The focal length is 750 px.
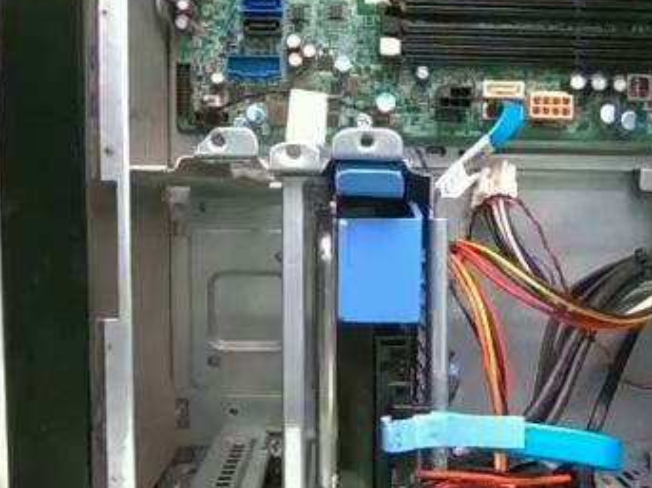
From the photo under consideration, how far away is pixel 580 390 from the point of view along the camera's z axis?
1.121 ft

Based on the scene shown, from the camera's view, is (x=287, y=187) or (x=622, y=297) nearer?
(x=287, y=187)

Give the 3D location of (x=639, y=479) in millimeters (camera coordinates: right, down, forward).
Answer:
(142, 106, 326)

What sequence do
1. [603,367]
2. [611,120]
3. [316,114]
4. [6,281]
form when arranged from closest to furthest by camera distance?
[6,281]
[316,114]
[611,120]
[603,367]

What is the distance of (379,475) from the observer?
0.639 feet

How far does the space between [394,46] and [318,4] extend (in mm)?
44

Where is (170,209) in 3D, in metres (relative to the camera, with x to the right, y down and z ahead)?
(-0.069, -0.015, 0.344)

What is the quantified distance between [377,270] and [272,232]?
0.525 feet

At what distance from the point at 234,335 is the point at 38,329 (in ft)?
0.58

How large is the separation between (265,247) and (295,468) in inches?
6.34

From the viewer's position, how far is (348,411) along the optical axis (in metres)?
0.20

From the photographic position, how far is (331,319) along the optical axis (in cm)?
19.5

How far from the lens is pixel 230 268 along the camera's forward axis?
1.135 ft

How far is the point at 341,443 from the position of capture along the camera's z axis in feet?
0.64

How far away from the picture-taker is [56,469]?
176mm

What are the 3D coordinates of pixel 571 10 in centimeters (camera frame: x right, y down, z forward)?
(10.6, -10.1, 31.7)

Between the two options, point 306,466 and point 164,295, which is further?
point 164,295

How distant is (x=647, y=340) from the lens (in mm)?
345

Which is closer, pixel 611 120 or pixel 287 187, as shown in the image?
pixel 287 187

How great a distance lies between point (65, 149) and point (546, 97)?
0.703ft

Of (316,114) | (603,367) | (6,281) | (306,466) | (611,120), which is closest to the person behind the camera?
(6,281)

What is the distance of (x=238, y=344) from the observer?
1.139 ft

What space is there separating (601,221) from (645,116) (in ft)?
0.17
